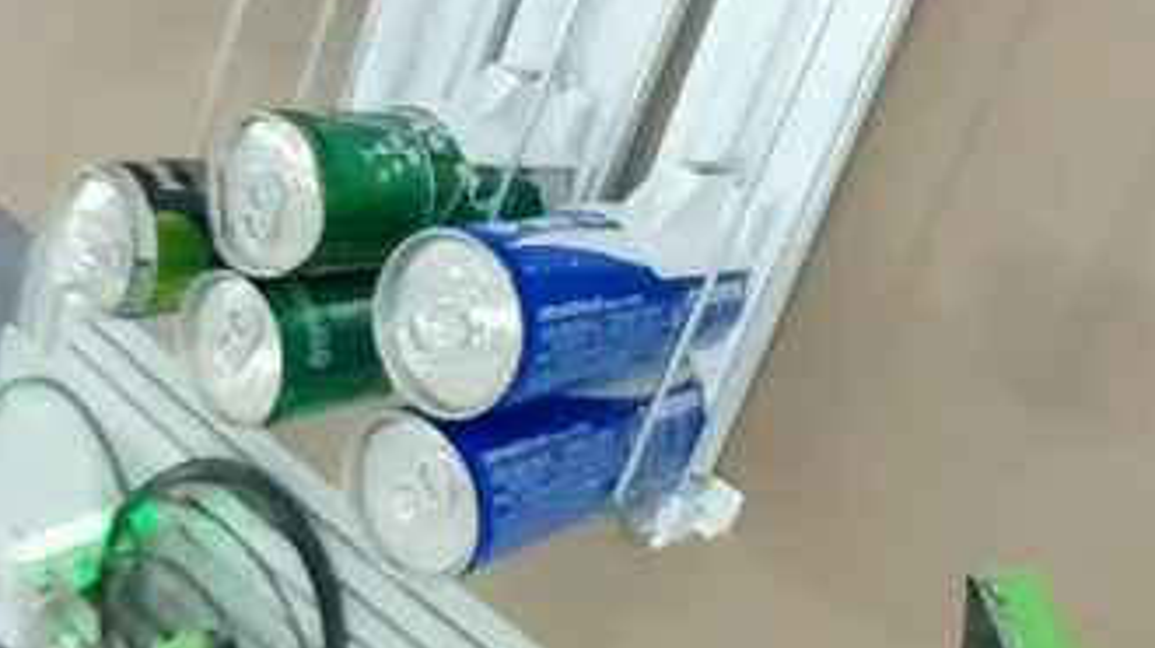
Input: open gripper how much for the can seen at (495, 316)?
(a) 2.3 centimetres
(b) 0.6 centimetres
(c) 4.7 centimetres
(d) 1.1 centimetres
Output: c
